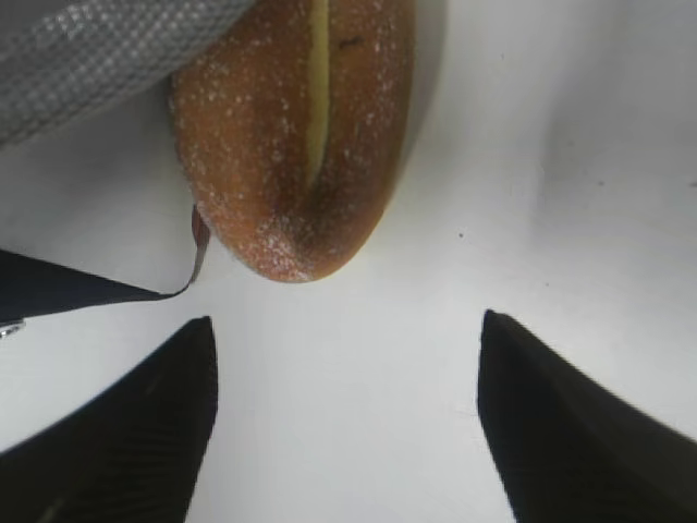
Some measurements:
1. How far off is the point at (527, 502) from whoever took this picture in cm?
9.4
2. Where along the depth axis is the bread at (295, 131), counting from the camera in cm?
13.1
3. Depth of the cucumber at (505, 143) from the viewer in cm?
Not in the image.
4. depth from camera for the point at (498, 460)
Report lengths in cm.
10.8
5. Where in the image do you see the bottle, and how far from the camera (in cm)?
No bottle visible.
